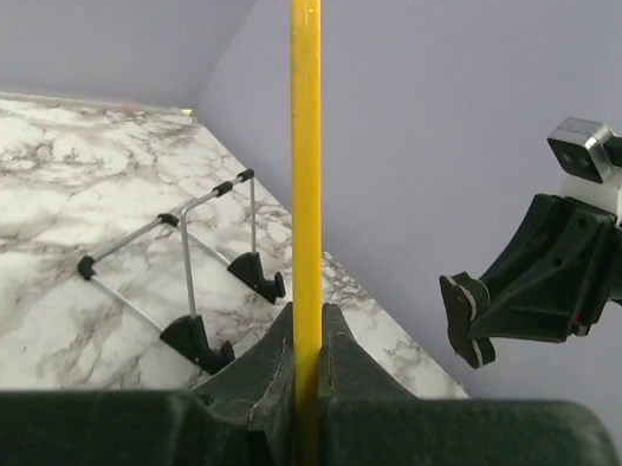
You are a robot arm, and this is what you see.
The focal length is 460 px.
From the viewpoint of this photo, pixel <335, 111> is 74 cm away.
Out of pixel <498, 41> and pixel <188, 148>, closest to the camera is pixel <498, 41>.
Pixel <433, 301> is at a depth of 72 cm.
